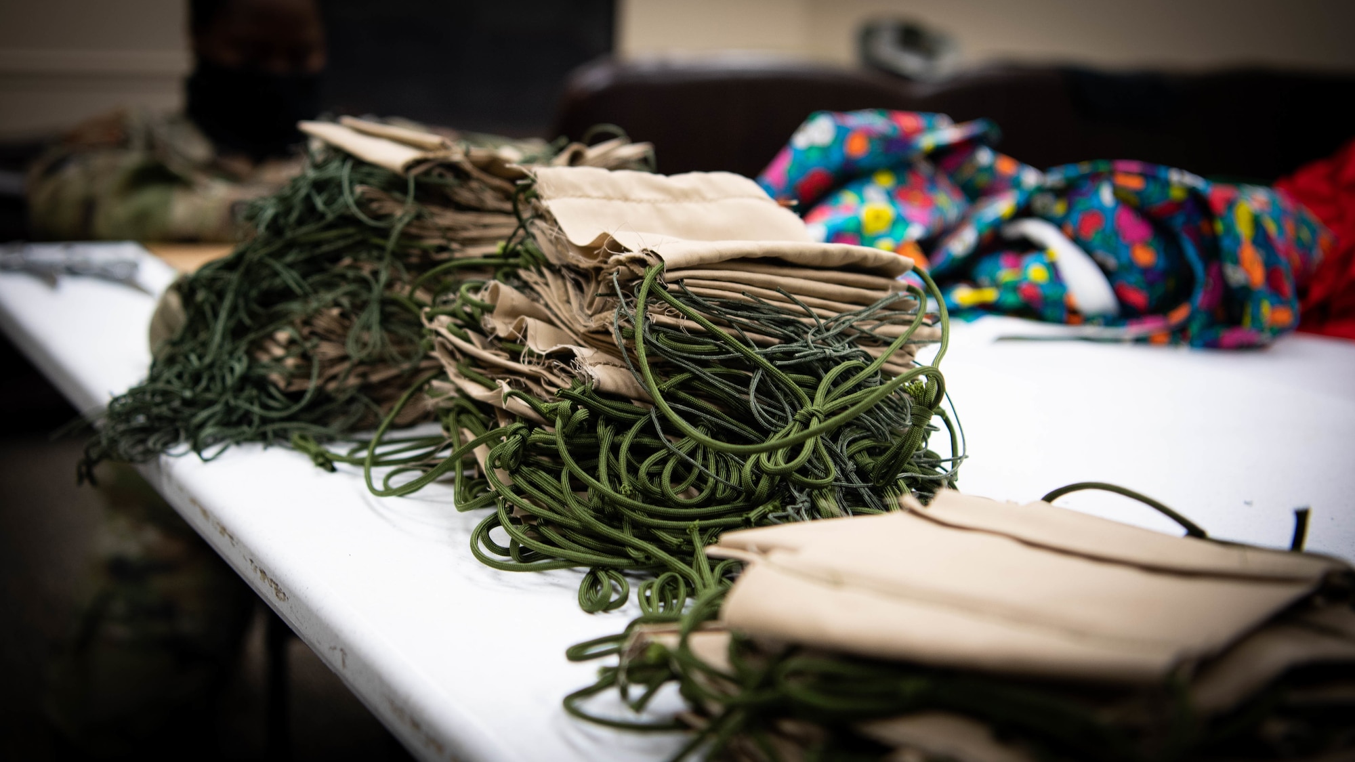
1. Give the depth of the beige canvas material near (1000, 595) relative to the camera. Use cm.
28.4 centimetres
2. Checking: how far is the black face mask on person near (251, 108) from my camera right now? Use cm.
122.9 centimetres
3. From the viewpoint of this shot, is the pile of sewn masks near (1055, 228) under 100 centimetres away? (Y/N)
Y
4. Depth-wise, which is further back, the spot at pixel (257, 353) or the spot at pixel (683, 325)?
the spot at pixel (257, 353)
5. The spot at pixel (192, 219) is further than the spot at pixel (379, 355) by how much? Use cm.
56.3 centimetres
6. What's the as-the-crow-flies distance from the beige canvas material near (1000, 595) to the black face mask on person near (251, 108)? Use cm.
118.3 centimetres
